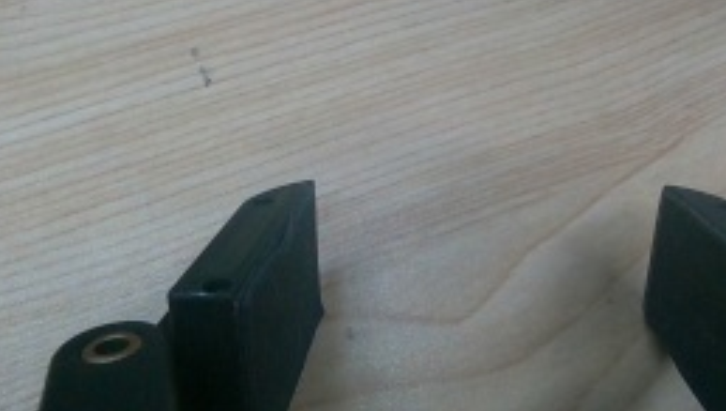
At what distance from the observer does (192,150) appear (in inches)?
4.99

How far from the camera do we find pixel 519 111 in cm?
12.5

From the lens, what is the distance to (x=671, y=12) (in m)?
0.135

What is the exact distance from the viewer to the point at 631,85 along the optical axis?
0.126 m

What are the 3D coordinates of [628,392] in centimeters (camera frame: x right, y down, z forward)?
(4.4, 3.1, 9.6)

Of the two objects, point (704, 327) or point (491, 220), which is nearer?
point (704, 327)

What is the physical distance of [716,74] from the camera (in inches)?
4.94

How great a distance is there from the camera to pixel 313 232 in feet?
0.310

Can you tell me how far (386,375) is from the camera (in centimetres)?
10.2

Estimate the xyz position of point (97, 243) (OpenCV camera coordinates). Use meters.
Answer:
(-0.049, 0.007, 0.118)

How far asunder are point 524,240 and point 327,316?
38mm

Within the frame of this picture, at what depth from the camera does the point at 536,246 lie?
4.34 inches

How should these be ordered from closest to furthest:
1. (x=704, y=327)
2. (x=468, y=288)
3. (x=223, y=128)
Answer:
(x=704, y=327), (x=468, y=288), (x=223, y=128)

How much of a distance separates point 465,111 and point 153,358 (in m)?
0.082

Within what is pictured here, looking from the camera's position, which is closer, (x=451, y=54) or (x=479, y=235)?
(x=479, y=235)

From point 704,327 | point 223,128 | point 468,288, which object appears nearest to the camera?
point 704,327

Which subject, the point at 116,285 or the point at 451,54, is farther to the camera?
the point at 451,54

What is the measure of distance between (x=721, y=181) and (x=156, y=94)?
117mm

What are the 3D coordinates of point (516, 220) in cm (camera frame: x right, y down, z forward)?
(2.9, 0.3, 11.3)

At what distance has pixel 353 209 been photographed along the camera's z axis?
0.117 meters

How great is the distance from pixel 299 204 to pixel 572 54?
0.078m

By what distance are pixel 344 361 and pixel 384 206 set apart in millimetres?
30

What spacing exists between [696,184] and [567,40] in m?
0.043
